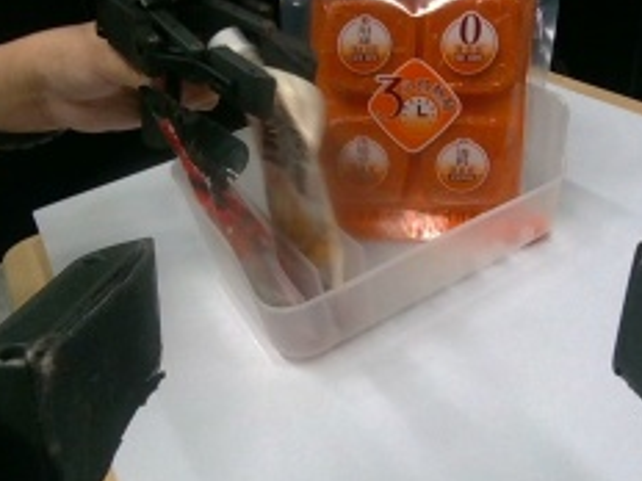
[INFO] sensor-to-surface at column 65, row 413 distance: 2.4 inches
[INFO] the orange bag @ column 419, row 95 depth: 15.8 inches
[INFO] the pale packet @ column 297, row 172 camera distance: 12.4 inches
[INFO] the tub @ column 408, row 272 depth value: 14.0 inches
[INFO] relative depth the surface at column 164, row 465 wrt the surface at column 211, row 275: -5.0 inches
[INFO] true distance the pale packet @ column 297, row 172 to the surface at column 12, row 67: 8.1 inches
